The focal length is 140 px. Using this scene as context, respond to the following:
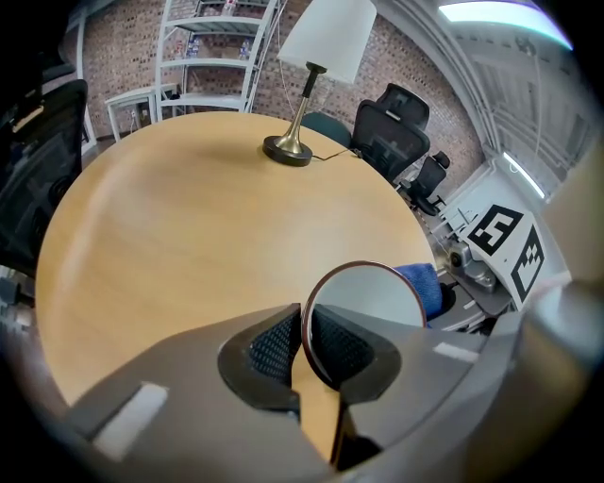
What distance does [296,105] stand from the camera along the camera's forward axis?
4.946 feet

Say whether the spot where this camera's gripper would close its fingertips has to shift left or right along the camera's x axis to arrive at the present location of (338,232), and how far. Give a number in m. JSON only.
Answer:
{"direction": "right", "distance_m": 0.052}

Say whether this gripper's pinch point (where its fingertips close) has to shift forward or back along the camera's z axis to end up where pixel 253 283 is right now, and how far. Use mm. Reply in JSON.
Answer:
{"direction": "forward", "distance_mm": 41}

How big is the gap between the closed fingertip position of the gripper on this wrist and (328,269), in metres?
0.091

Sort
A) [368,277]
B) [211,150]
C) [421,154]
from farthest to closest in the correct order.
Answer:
[421,154] → [211,150] → [368,277]

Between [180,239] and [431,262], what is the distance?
540 millimetres

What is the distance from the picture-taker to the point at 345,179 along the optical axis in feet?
1.214

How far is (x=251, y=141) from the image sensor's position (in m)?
0.324

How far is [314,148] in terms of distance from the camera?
16.80 inches

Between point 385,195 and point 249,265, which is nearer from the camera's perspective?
point 249,265

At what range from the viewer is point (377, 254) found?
0.250 m

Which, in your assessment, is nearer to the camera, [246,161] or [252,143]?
[246,161]

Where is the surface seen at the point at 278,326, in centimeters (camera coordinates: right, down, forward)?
(-1.5, 5.3, 7.6)

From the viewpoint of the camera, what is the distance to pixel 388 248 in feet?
0.893

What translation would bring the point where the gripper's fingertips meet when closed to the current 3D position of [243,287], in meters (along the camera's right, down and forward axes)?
(-0.075, 0.001, 0.035)

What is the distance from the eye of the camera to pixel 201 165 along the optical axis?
0.220m

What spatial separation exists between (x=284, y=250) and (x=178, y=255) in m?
0.131

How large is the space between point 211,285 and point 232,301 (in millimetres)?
29

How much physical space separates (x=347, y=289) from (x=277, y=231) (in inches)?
5.02

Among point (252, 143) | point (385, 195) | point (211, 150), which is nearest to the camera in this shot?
point (211, 150)

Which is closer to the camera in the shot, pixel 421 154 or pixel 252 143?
pixel 252 143

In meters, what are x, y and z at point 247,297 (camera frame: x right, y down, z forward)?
(-0.060, 0.065, 0.140)

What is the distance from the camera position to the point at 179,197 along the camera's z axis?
6.74 inches

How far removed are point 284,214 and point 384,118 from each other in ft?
3.044

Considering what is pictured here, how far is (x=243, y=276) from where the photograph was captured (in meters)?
0.151

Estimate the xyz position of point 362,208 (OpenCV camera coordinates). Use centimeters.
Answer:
(13.8, -6.7, 31.6)

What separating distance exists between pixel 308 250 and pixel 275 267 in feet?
0.179
